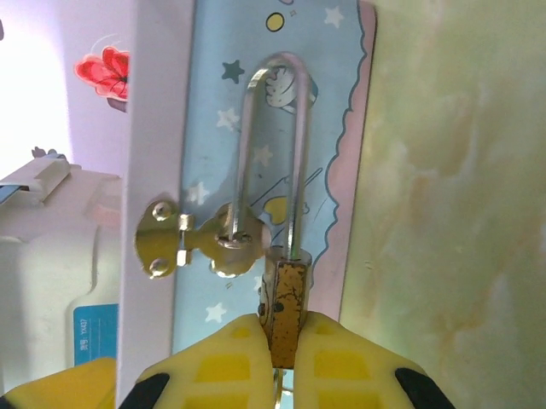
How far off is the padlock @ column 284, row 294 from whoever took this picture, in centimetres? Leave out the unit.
8.4
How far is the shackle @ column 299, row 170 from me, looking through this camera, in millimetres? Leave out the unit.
95
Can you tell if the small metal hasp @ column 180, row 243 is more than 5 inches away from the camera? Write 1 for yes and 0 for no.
0
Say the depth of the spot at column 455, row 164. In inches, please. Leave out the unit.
3.2
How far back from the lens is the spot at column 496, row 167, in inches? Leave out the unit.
2.8
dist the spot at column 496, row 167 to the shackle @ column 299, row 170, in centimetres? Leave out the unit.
4.7
